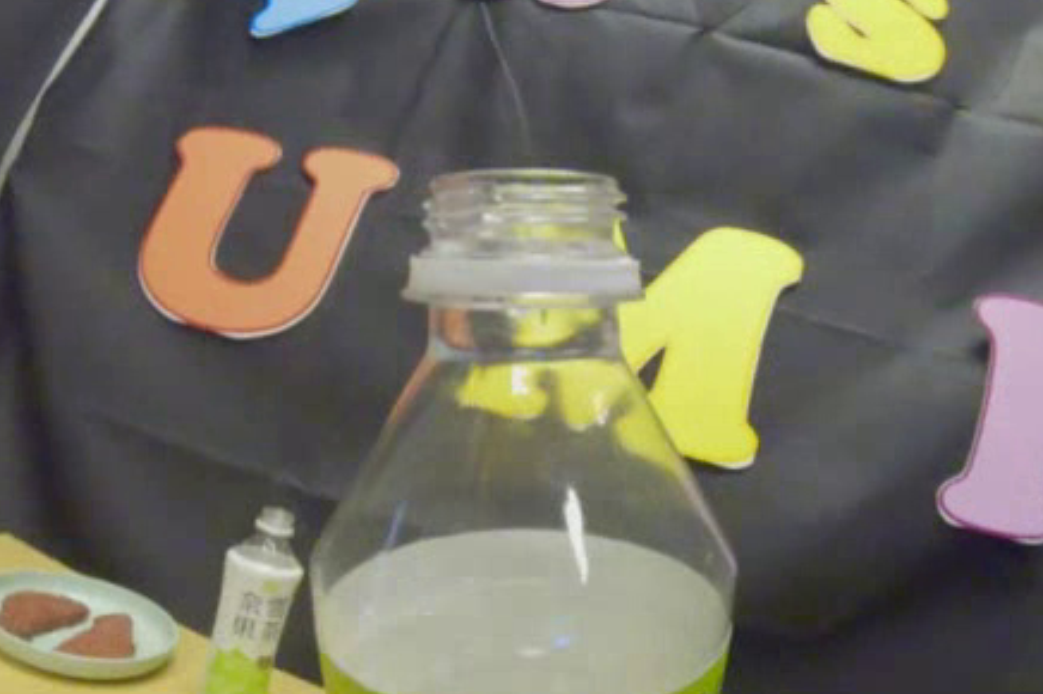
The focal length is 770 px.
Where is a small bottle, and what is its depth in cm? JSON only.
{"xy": [517, 565], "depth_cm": 9.7}
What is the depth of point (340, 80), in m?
0.821
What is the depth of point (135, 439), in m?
0.829
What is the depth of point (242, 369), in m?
0.817
